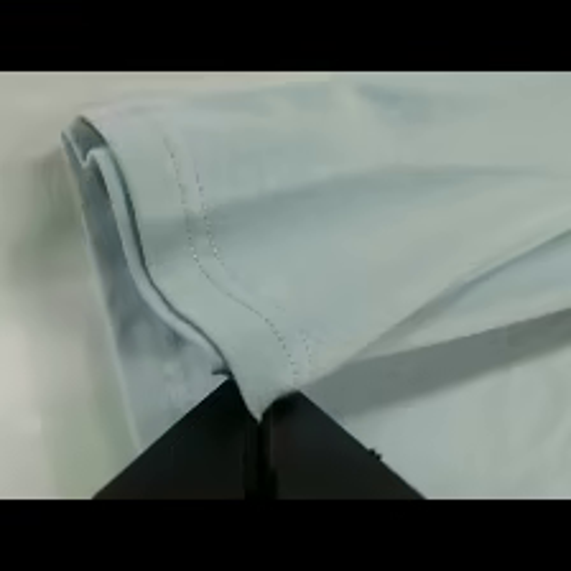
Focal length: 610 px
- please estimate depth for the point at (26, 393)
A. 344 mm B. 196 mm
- B
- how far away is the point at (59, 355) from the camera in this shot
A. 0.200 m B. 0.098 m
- A
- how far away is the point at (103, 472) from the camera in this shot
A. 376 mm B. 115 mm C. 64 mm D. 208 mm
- D
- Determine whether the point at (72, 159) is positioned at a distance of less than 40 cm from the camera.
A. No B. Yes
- B
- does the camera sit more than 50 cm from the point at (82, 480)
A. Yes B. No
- B
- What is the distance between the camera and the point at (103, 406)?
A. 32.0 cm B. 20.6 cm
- B
